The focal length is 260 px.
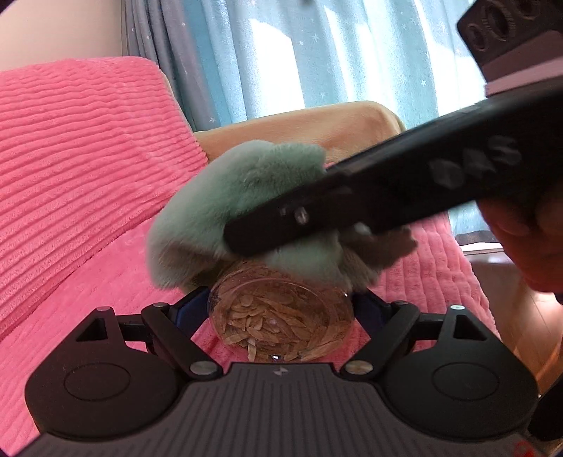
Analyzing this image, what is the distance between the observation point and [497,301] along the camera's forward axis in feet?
2.32

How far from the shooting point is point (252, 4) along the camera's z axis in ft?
1.96

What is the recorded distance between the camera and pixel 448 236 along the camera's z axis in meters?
0.28

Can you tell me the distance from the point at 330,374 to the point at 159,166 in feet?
2.04

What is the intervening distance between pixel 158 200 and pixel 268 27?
1.953 ft

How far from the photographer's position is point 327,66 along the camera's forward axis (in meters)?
0.65

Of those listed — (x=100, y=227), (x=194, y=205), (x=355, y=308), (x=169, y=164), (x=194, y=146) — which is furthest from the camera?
(x=194, y=146)

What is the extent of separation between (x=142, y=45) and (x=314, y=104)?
2.178ft

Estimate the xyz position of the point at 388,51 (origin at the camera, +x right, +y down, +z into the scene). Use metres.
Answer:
(0.296, -0.520, 0.592)

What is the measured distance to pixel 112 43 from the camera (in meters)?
0.67

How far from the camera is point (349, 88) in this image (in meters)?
0.67

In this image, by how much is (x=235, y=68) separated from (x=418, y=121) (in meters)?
0.58

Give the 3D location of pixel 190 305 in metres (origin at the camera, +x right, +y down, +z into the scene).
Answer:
(-0.043, 0.033, 0.115)

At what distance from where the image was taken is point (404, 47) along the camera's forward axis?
57.2cm

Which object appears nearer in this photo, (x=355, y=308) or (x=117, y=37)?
(x=355, y=308)

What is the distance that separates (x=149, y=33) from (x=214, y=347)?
1.02m

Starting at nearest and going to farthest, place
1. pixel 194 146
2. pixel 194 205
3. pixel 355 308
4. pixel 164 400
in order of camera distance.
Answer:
pixel 164 400, pixel 194 205, pixel 355 308, pixel 194 146

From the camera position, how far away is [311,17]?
587 mm

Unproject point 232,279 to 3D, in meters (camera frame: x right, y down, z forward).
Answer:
(-0.024, 0.021, 0.122)

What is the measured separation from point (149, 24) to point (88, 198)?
76.1 centimetres

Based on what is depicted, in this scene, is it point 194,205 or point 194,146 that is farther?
point 194,146

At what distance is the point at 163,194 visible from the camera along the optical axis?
560 millimetres

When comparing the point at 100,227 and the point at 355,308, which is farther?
the point at 100,227
